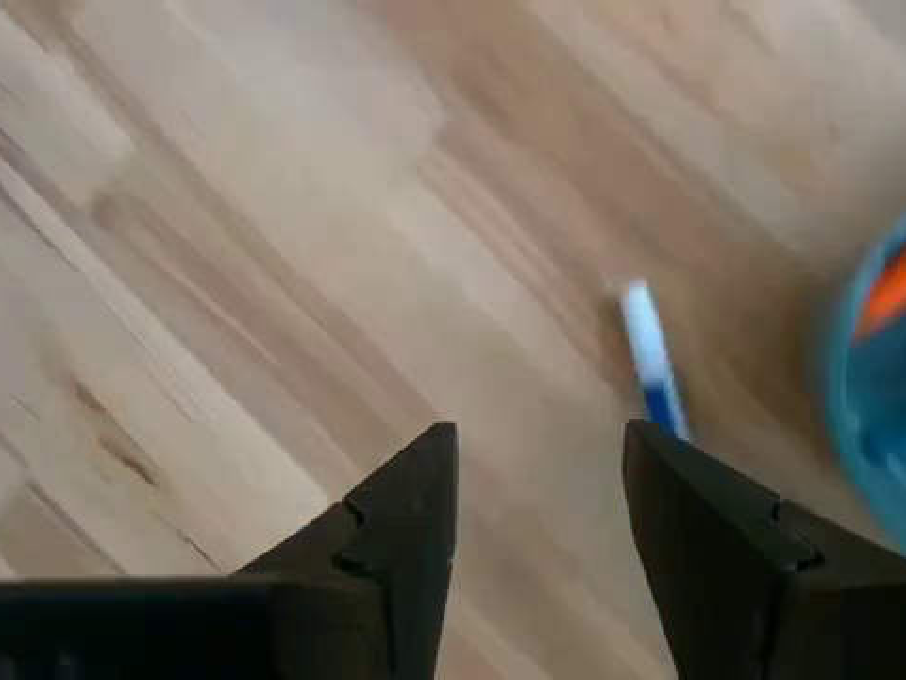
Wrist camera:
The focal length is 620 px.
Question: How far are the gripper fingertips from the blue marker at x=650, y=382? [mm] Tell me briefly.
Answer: About 88mm straight-line.

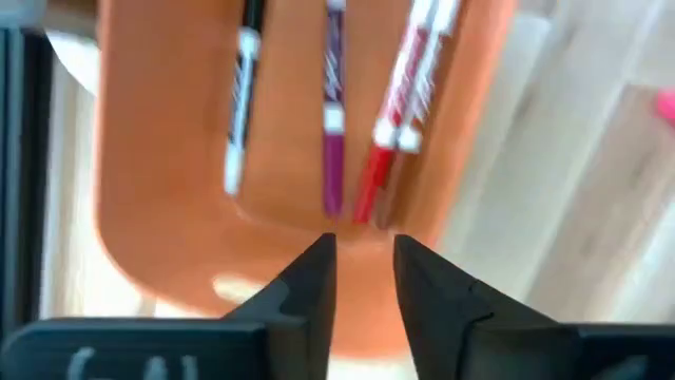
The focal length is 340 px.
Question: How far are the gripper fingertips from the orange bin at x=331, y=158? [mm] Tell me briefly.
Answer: About 87mm straight-line.

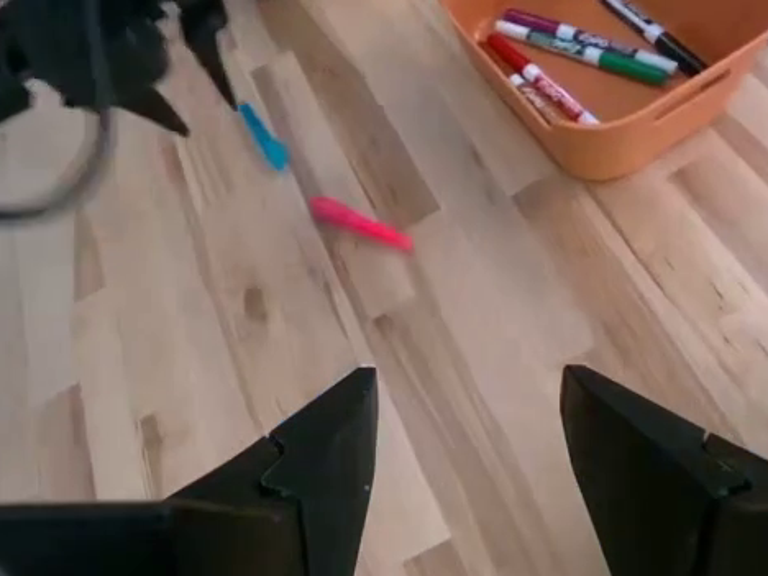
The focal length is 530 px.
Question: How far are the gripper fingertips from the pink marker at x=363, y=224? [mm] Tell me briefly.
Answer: About 288mm straight-line.

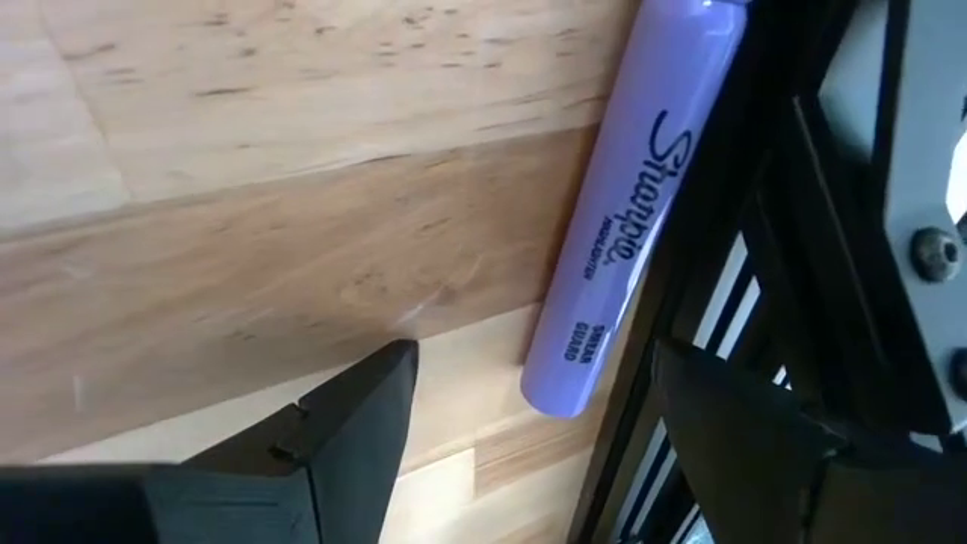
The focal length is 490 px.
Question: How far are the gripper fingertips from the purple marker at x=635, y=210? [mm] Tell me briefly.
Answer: About 38mm straight-line.

